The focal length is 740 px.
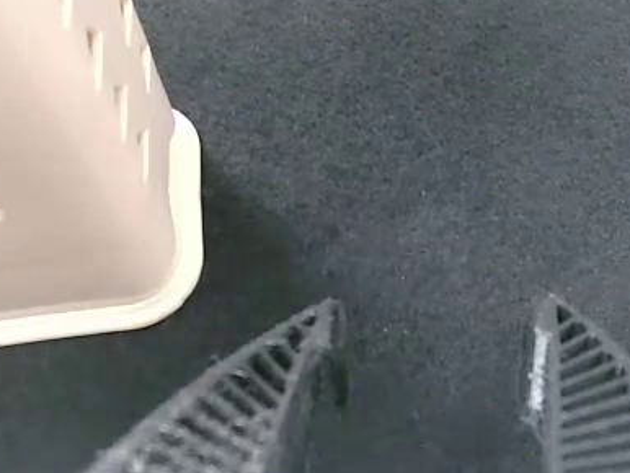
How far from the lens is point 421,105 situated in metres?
0.208

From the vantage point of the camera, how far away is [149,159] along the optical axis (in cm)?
16.7

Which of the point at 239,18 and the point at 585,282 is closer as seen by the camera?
the point at 585,282

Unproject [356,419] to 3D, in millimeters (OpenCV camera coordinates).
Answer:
(10, 42, 171)

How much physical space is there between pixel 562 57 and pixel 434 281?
82 millimetres

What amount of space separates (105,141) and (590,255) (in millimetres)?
118

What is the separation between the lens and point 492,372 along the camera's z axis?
17.3 cm

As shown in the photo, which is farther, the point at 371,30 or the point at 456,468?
the point at 371,30

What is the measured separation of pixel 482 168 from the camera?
197 mm

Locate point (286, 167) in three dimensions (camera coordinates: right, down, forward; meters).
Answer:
(-0.008, -0.019, 0.203)

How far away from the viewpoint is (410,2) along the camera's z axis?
22.6 cm

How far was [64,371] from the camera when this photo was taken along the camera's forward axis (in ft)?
0.601

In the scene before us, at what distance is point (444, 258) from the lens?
0.186 m

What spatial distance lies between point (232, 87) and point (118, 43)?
68 mm

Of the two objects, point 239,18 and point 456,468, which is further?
point 239,18

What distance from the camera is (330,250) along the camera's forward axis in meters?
0.190

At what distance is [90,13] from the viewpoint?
0.441 feet

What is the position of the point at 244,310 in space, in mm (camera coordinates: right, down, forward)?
(-17, 18, 185)

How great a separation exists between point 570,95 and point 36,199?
143mm

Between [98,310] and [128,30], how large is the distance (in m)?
0.066

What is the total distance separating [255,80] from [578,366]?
0.134 metres
